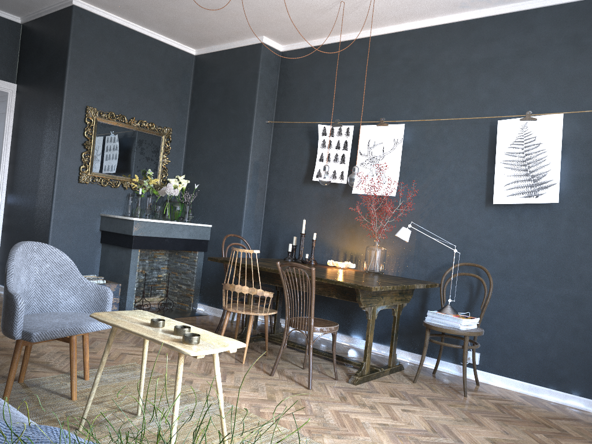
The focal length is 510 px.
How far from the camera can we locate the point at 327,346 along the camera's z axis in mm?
4677

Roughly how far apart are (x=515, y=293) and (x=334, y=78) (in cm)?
269

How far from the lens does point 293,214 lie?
538cm

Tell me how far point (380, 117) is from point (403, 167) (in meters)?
0.55

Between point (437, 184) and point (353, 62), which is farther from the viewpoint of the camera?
point (353, 62)

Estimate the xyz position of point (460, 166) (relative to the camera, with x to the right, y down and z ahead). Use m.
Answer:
(1.37, -0.53, 4.28)

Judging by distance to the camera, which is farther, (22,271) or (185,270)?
(185,270)

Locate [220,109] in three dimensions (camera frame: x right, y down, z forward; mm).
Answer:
(-846, -1354, 5752)

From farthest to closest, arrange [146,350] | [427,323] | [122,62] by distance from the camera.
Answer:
[122,62] > [427,323] > [146,350]

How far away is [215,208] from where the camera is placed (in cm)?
570

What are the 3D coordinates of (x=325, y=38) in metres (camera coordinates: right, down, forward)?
(0.30, -1.95, 5.22)

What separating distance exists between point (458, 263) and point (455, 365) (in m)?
0.83

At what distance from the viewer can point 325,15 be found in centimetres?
467

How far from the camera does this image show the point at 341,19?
15.5 ft

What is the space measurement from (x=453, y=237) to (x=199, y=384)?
2.37m

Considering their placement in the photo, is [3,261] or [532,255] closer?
[532,255]

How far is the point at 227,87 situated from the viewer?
5702 millimetres

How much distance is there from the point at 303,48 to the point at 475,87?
199 centimetres

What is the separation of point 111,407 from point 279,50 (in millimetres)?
4168

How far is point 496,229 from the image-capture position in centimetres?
407

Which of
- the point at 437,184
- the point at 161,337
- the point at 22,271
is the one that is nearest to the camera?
the point at 161,337

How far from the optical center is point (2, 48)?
5511 mm

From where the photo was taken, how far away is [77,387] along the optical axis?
2.96 meters
